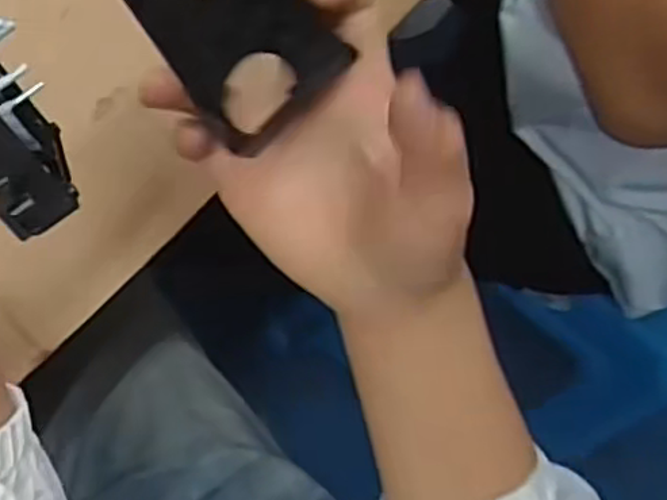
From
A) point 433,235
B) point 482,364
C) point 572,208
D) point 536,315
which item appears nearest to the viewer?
point 433,235

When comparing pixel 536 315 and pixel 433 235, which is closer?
pixel 433 235

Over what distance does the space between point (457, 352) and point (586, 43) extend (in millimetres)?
176

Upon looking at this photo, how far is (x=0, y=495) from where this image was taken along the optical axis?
10.36 inches

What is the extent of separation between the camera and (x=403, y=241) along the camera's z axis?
321 mm

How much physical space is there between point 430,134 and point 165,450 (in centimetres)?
31.1

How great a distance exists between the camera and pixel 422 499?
1.276ft

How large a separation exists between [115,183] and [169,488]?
0.649ft

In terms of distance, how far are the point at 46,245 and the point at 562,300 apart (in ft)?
1.830

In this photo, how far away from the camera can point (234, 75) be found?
0.331m

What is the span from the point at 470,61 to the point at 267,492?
39.5cm

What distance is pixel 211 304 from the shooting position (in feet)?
2.371

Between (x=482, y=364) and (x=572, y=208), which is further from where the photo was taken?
(x=572, y=208)

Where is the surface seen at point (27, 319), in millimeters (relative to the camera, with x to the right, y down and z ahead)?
(-143, 34, 370)

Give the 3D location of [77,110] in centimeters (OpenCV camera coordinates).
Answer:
(-13.6, -7.5, 41.7)

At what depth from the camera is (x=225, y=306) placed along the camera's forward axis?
72.3 cm

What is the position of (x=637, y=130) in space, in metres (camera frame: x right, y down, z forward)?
(0.145, -0.061, 0.448)

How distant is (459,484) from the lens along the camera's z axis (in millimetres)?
378

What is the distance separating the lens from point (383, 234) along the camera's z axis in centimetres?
32.6

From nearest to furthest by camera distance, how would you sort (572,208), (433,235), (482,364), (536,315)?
(433,235) < (482,364) < (572,208) < (536,315)

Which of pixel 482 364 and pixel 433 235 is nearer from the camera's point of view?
pixel 433 235

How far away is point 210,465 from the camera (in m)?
0.514

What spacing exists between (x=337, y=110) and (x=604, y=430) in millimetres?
668
